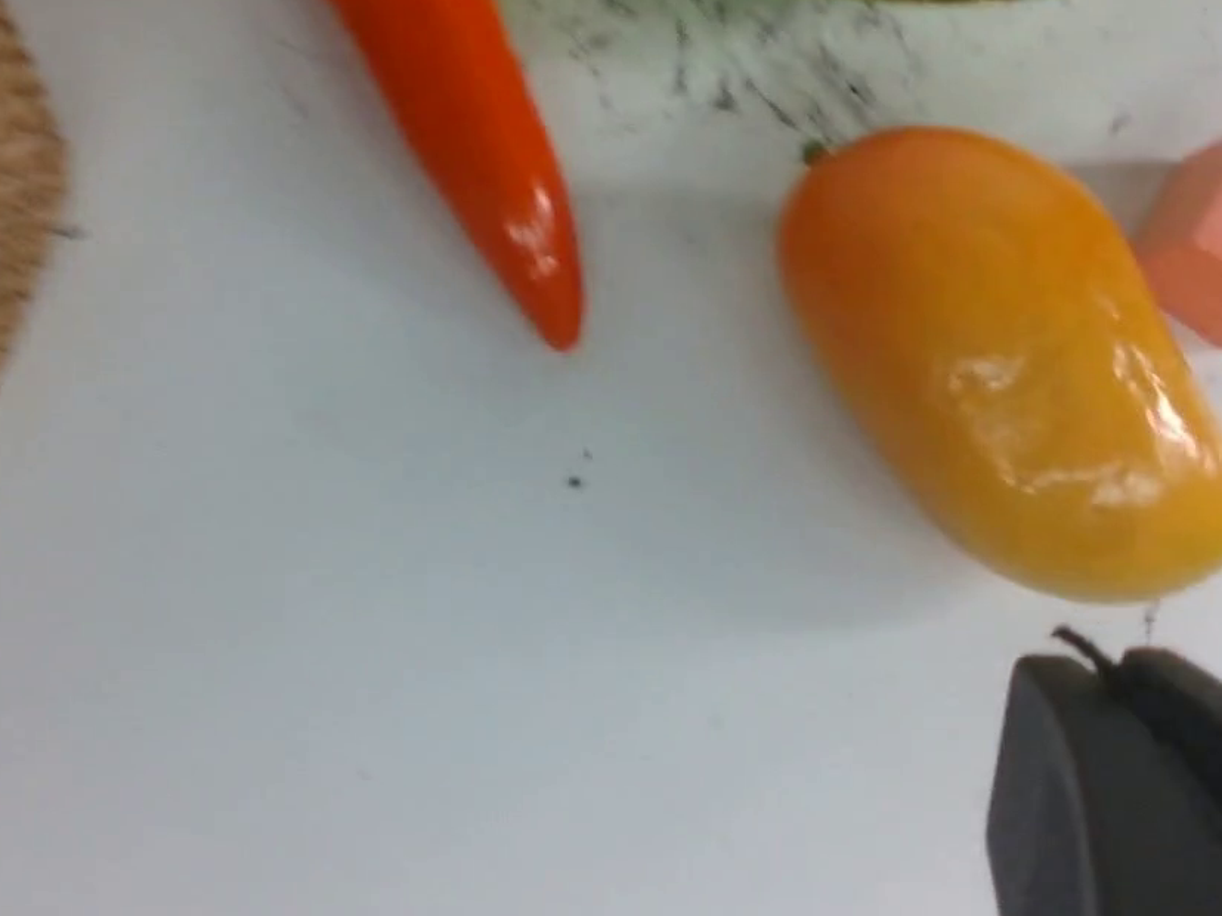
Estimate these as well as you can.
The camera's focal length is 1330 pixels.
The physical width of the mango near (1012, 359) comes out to 6 cm.
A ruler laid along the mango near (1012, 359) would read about 10 cm.
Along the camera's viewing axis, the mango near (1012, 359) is 25 cm out.
